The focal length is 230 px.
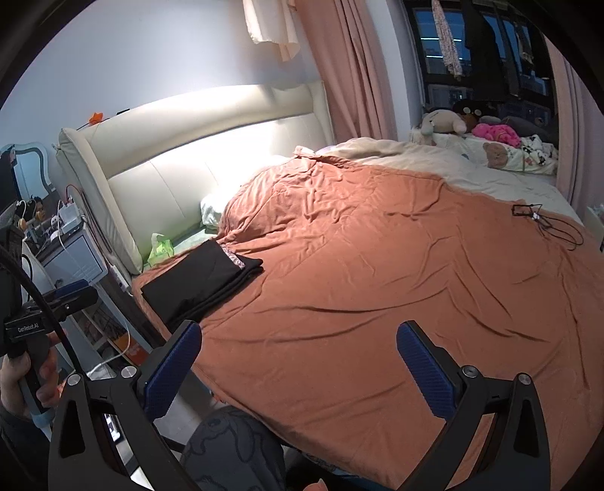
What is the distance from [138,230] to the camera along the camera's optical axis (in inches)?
37.46

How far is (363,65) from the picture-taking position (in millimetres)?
1293

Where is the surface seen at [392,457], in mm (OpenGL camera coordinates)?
(110, -228, -193)

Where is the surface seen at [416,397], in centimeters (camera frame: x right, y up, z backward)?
(15.8, -18.2, -25.5)

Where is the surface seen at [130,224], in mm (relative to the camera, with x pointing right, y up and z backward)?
(-753, 159, -907)

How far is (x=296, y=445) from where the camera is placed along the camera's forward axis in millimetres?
240

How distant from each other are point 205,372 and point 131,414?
349 millimetres

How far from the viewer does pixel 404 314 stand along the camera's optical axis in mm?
377

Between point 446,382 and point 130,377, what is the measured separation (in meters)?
0.111

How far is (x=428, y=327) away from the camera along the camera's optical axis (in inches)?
13.54

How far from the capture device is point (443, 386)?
66 mm

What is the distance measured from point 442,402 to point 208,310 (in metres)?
0.492

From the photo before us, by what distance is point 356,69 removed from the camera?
4.330 feet

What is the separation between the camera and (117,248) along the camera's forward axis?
0.776 meters

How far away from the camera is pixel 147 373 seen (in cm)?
6.8
